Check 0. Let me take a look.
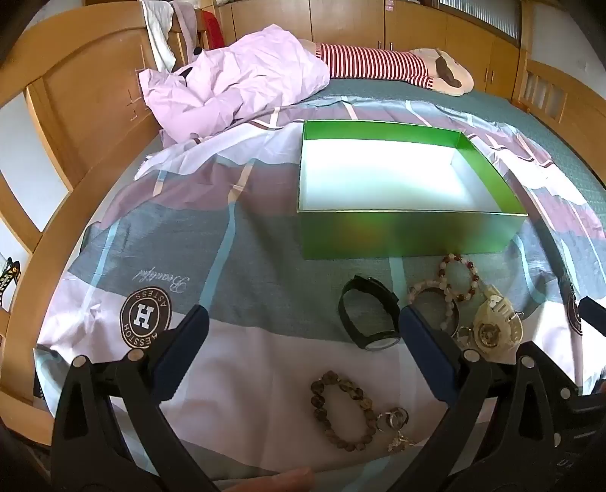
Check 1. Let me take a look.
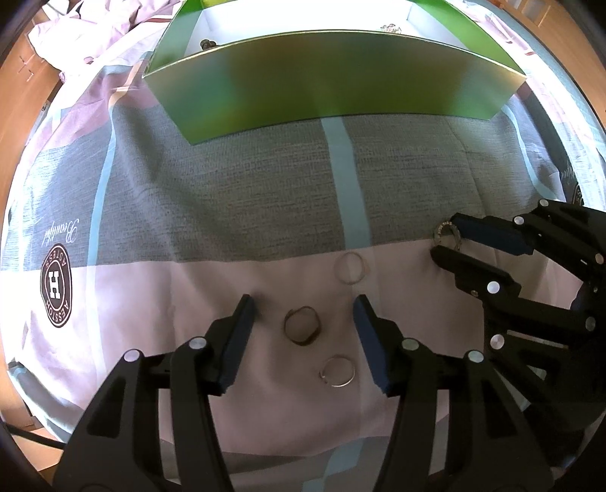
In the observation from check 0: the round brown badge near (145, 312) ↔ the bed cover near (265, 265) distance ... 0.155 metres
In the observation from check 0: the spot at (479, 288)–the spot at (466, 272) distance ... 0.026 metres
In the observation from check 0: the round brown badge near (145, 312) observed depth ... 0.213 metres
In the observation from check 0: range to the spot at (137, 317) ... 0.209 metres
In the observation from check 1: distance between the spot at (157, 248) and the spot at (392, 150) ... 0.167 metres
